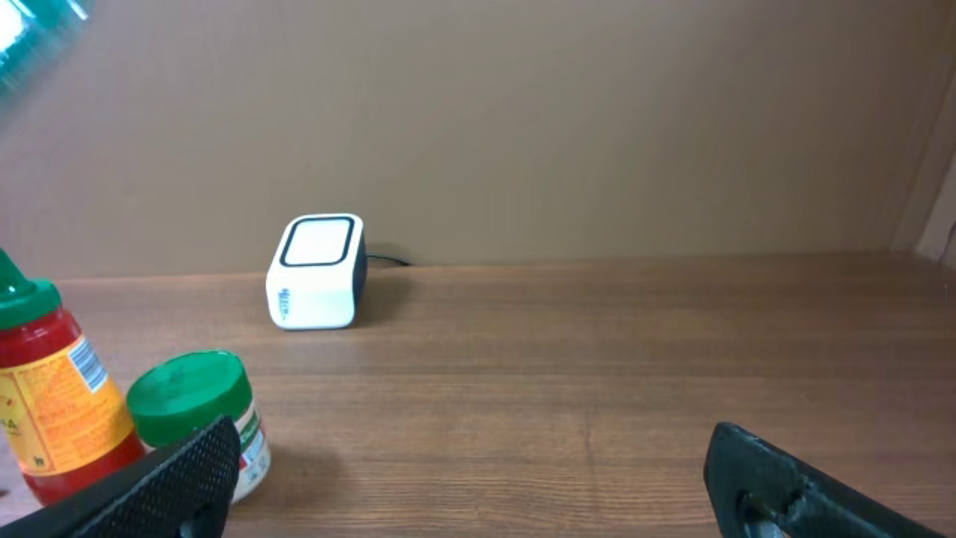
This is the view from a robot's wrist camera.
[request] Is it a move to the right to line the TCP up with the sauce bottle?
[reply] No
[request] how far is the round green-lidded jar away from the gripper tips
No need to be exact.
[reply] Estimated at 26 cm.
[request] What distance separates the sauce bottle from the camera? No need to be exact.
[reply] I'd say 27 cm.
